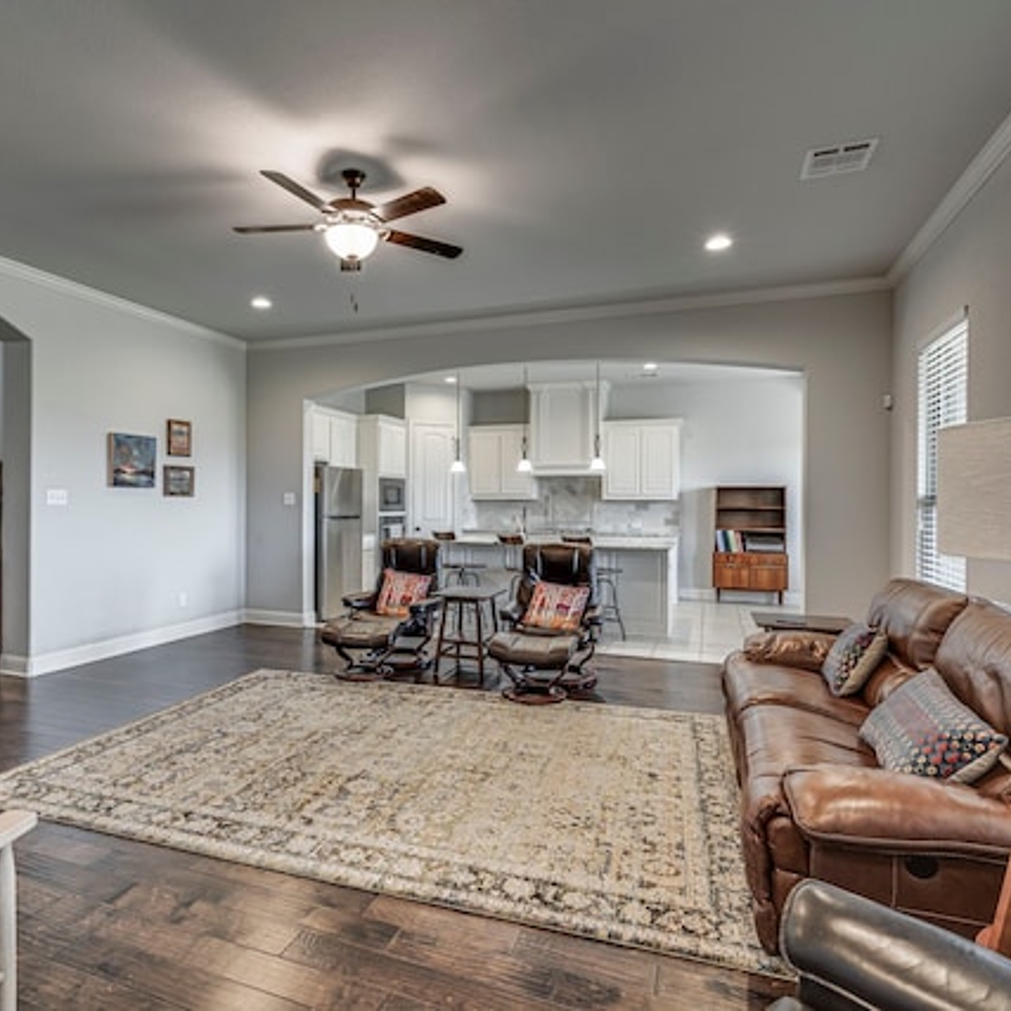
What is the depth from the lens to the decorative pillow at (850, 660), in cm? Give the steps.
Edge pixels: (876, 627), (830, 694)
True span parallel to the image plane ≈ 37.0 cm
Span in the image = √((876 − 830)² + (694 − 627)²) = 81 px
Focal length ≈ 660 px
Depth = focal length × true span ÷ span in the image = 660 × 37.0 ÷ 81 = 301.5 cm
